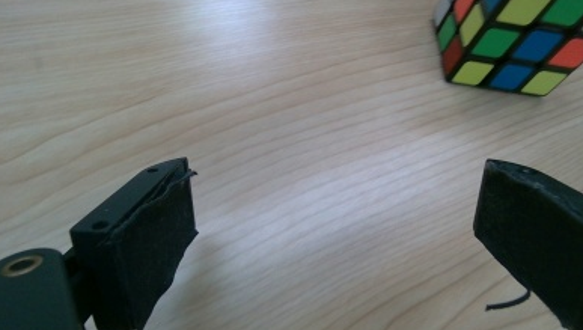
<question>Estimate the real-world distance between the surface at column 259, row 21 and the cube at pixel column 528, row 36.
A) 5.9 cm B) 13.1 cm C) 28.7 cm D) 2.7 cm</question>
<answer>B</answer>
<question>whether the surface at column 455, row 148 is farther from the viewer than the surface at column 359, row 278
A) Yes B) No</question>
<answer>A</answer>
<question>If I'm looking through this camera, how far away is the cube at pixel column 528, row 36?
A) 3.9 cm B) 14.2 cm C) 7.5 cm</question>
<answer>B</answer>
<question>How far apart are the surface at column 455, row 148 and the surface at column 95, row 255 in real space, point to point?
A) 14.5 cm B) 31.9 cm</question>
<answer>A</answer>
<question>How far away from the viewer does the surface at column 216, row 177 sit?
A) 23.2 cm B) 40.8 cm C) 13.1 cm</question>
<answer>C</answer>
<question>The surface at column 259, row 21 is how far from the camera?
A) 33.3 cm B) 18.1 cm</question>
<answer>B</answer>
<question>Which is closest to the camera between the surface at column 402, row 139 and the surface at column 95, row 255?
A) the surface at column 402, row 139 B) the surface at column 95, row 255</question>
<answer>B</answer>
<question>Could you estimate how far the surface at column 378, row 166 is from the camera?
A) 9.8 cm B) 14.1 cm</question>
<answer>B</answer>
